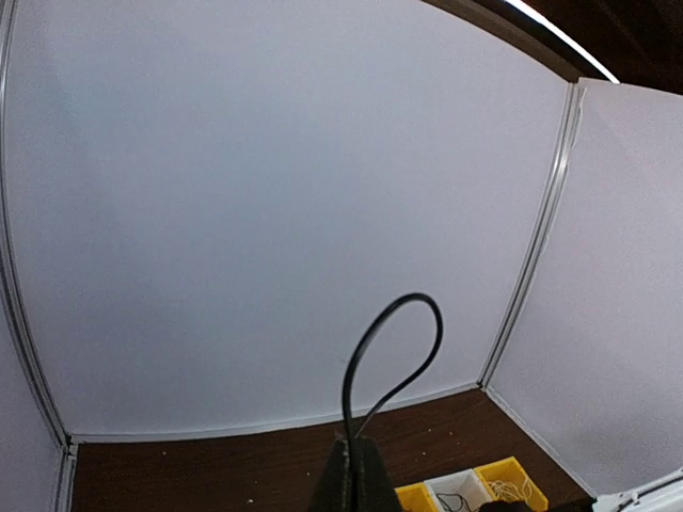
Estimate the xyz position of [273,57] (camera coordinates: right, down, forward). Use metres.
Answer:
(-0.122, -0.332, 0.495)

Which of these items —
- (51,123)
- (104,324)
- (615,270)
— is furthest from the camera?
(615,270)

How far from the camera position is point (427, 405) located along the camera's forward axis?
0.929 meters

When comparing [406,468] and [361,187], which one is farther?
[406,468]

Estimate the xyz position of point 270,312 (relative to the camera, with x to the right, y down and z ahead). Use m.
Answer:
(-0.154, 0.087, 0.676)

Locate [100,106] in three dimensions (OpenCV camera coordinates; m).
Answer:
(-0.376, -0.242, 0.414)

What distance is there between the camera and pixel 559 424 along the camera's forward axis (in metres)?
0.812

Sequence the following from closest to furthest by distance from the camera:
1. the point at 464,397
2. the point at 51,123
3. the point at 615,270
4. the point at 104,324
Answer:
the point at 51,123
the point at 104,324
the point at 615,270
the point at 464,397

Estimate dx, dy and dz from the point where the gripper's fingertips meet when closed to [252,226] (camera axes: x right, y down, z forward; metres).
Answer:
(-0.169, -0.122, 0.504)

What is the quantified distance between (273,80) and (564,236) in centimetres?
80.0

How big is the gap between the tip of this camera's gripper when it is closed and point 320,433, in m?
0.771

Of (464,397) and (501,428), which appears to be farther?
(464,397)

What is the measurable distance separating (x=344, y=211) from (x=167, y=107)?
1.184ft

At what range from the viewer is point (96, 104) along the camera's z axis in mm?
409

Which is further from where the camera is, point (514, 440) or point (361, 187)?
point (514, 440)

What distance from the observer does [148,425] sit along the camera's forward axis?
652mm

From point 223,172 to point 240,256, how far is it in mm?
151

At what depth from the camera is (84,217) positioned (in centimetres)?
46.5

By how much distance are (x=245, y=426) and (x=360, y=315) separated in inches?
14.76

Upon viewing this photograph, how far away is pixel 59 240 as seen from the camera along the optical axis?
1.495ft

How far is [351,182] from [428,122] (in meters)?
0.200

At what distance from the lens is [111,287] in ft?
1.723

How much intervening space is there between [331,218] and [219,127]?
10.15 inches

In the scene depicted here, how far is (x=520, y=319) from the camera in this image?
0.979 m

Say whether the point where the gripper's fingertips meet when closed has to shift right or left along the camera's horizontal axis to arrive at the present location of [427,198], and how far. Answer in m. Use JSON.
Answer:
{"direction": "right", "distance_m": 0.158}

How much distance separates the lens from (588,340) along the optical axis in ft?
2.506

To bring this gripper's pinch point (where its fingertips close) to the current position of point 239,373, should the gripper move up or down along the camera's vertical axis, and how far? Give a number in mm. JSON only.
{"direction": "down", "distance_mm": 169}
